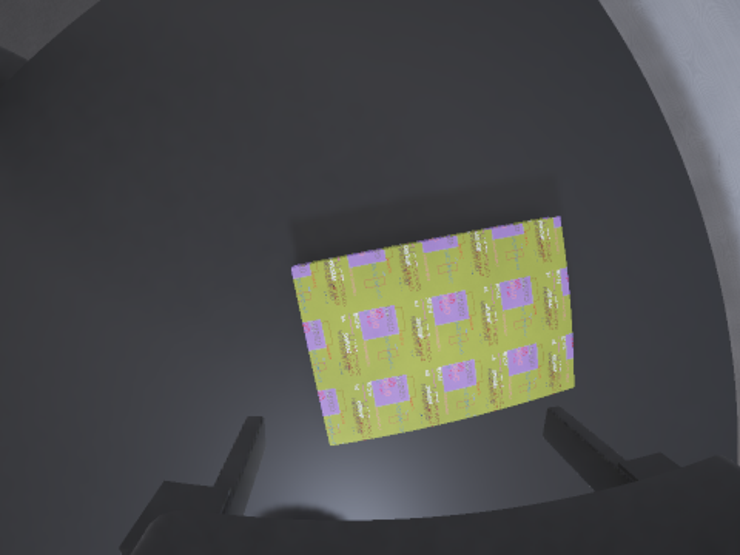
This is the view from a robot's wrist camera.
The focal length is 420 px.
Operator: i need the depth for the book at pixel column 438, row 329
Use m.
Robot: Around 0.282 m.
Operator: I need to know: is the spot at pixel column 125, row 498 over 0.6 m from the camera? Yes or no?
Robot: No
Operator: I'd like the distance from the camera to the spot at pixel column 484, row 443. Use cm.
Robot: I'd estimate 31.5 cm.
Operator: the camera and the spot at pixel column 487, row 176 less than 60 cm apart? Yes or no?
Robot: Yes
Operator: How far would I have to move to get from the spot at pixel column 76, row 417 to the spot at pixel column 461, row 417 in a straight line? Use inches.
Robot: My estimate is 12.8 in.
